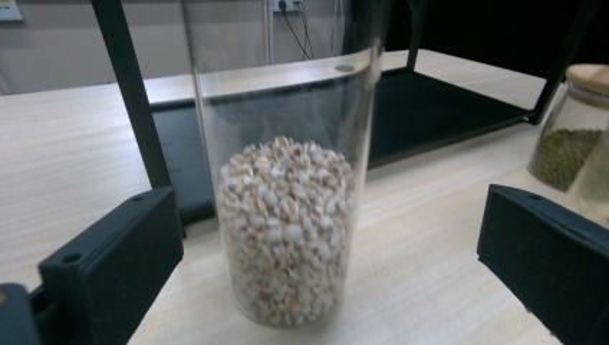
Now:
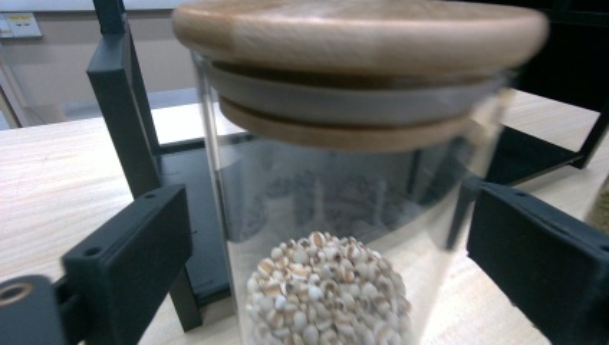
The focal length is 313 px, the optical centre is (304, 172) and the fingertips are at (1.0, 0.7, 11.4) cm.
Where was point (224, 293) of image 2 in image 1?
[208, 212]
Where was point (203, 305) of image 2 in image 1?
[187, 223]
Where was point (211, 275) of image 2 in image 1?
[195, 197]
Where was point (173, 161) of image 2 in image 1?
[160, 118]
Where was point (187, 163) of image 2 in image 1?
[175, 120]
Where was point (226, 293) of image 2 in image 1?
[209, 212]
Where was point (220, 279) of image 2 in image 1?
[203, 197]
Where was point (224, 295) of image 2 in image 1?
[208, 214]
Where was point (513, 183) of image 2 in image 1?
[472, 133]
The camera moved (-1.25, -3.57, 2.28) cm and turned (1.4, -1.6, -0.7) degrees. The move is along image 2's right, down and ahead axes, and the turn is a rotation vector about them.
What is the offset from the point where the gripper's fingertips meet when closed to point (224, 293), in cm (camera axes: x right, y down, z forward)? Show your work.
Same point in image 1: (208, 212)
Lens distortion: small
Without the rotation = (208, 212) rotated by (-1.4, 1.6, 0.7) degrees = (217, 218)
Disparity in y = 218 − 293 = -75 px
Pixels from centre = 218 − 172 = 46 px
Depth = (focal length × move down − pixels from centre × move ahead) ÷ disparity = (313 × (-3.57) − 46 × 2.28) ÷ (-75) = (-1117.41 − 104.88) ÷ (-75) = -1222.29 ÷ (-75) = 16.3 cm
Right of the camera = (x − centre x) × depth ÷ focal length = (224 − 304) × 16.3 ÷ 313 = -4.2 cm
Down from the camera = (y − centre y) × depth ÷ focal length = (293 − 172) × 16.3 ÷ 313 = 6.3 cm
Offset = (right, down, depth) − fingertips = (-4.2, 6.3, 16.3) − (1.0, 0.7, 11.4) = (-5.2, 5.6, 4.9) cm
Between the fingers? no
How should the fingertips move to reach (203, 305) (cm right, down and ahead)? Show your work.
Same point in image 1: (187, 223)
Lens distortion: small
Without the rotation = (187, 223) rotated by (-1.4, 1.6, 0.7) degrees = (196, 229)
Disparity in y = 229 − 305 = -76 px
Pixels from centre = 229 − 172 = 57 px
Depth = (focal length × move down − pixels from centre × move ahead) ÷ disparity = (313 × (-3.57) − 57 × 2.28) ÷ (-76) = (-1117.41 − 129.96) ÷ (-76) = -1247.37 ÷ (-76) = 16.4 cm
Right of the camera = (x − centre x) × depth ÷ focal length = (203 − 304) × 16.4 ÷ 313 = -5.3 cm
Down from the camera = (y − centre y) × depth ÷ focal length = (305 − 172) × 16.4 ÷ 313 = 7.0 cm
Offset = (right, down, depth) − fingertips = (-5.3, 7.0, 16.4) − (1.0, 0.7, 11.4) = (-6.3, 6.3, 5.0) cm
Between the fingers? no
